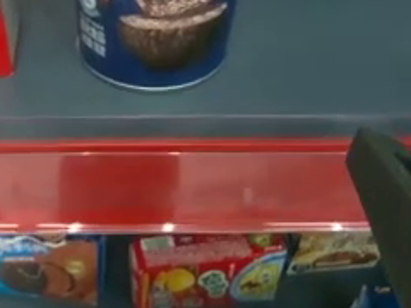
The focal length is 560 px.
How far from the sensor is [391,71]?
25.8 centimetres

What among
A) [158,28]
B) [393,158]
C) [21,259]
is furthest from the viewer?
[21,259]

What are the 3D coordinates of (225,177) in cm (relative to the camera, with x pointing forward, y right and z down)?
(23.1, 0.7, 0.9)

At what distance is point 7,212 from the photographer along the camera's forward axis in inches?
8.63

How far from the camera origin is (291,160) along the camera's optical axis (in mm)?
233

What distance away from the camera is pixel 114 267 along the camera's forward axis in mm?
604

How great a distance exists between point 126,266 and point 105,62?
0.41 metres

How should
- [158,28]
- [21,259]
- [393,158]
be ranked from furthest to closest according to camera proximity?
[21,259], [158,28], [393,158]

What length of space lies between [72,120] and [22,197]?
0.04 metres

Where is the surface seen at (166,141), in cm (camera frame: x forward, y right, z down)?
(22.3, -1.6, -0.5)

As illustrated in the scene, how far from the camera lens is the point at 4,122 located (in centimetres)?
21.2

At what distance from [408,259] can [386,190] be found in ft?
0.05

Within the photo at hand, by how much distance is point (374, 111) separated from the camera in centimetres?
24.0

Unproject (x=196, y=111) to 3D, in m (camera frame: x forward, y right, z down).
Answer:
(0.228, -0.005, -0.017)

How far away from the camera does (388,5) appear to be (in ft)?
0.95

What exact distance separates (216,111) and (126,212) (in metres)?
0.06

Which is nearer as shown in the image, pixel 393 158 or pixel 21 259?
pixel 393 158

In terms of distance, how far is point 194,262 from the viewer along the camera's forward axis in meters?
0.55

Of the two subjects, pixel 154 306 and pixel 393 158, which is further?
pixel 154 306

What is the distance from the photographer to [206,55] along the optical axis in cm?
23.4

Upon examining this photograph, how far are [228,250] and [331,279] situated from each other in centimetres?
14.9

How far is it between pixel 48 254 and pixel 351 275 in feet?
1.09
